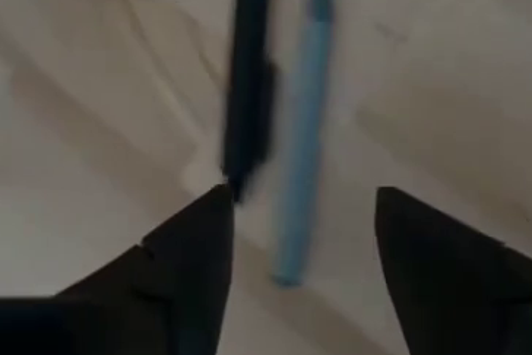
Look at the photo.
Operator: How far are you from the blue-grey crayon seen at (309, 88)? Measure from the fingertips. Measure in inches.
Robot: 1.8
